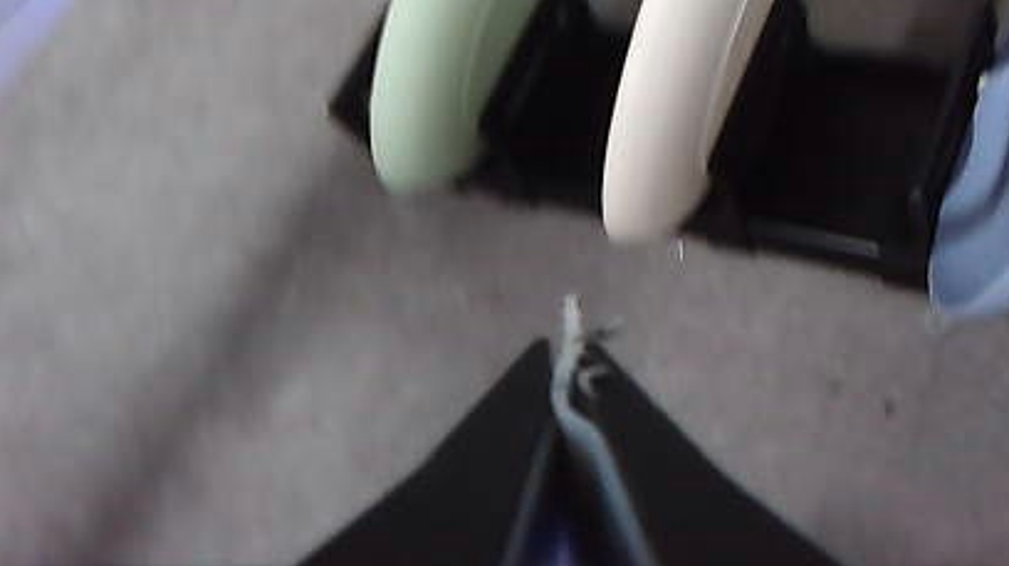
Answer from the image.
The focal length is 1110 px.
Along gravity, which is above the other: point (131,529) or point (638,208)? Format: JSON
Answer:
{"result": "point (638,208)"}
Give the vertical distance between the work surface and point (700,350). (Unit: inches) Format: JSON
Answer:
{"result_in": 0.0}
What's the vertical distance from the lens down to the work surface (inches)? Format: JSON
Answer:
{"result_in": 18.3}
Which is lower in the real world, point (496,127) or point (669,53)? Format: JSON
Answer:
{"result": "point (496,127)"}
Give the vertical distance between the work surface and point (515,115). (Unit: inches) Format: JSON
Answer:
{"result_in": 1.2}
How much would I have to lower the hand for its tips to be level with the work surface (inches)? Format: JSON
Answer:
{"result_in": 13.8}
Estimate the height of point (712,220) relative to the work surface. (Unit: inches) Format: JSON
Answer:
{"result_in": 0.8}
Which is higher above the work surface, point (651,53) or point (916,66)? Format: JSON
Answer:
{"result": "point (651,53)"}
